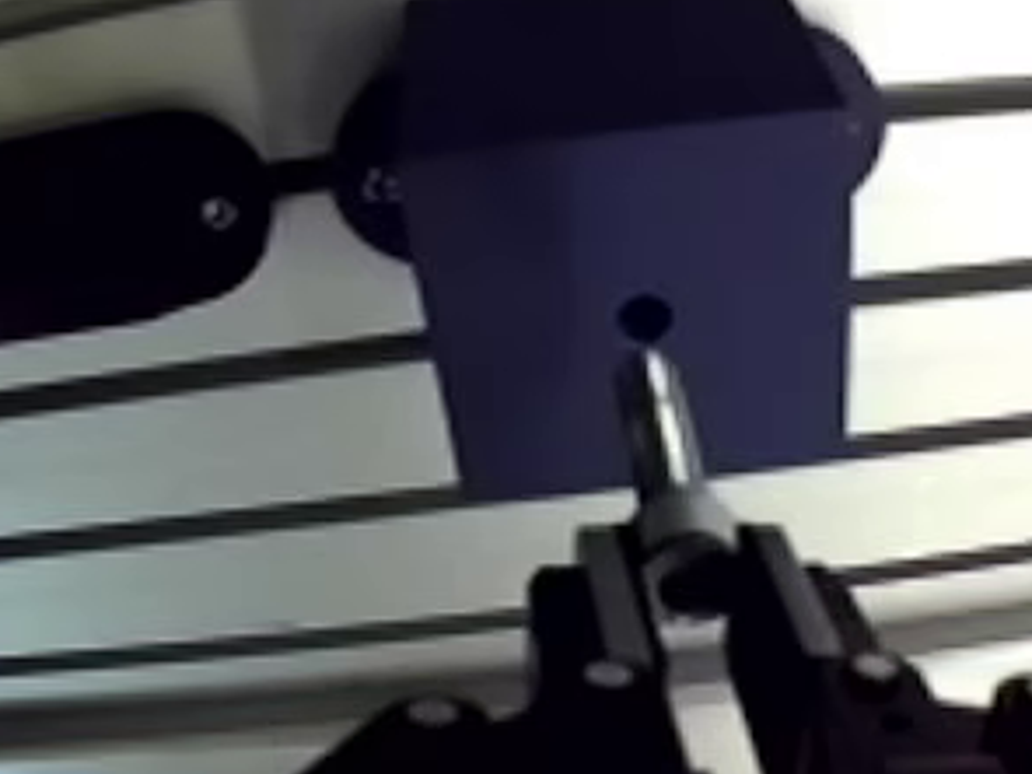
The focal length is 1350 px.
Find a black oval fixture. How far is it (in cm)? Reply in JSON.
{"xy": [50, 229], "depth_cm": 28.3}
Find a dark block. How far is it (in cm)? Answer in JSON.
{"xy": [554, 145], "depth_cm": 20.8}
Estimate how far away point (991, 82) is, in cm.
27.6
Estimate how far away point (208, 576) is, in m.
0.373
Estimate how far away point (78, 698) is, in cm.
41.1
